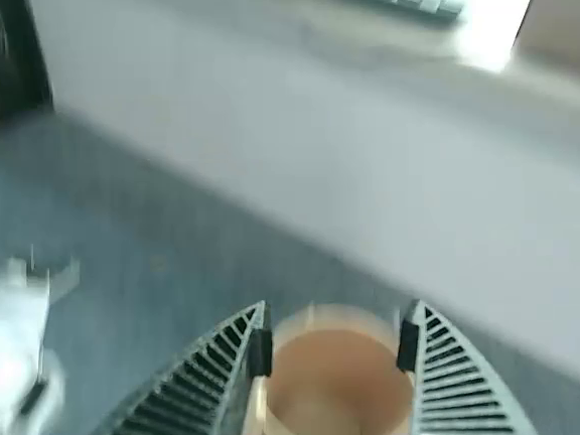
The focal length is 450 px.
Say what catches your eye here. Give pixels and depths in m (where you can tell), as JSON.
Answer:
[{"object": "pale wall", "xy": [276, 133], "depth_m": 0.505}, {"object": "brown paper cup", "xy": [327, 376]}]

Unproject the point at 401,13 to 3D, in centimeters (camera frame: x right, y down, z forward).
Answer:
(8.2, -14.9, 33.3)

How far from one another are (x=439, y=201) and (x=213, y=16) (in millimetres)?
289

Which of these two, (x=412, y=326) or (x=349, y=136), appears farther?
(x=349, y=136)

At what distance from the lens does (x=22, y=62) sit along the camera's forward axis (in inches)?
26.14

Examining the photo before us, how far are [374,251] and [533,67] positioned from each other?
26.1 centimetres

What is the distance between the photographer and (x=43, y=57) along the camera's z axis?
2.208 feet

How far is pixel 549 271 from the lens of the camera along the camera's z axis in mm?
413

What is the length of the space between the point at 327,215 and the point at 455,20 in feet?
0.859

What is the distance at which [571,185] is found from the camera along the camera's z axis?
14.07 inches

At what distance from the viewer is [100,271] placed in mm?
448

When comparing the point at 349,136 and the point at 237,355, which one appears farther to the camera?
the point at 349,136

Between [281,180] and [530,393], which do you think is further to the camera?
[281,180]

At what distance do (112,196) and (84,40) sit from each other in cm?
22.4

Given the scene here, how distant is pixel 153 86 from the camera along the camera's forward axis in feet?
1.884

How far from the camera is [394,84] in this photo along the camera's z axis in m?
0.393

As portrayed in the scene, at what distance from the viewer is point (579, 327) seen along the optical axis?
426mm

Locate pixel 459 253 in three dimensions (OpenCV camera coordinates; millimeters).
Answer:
(173, 37, 458)
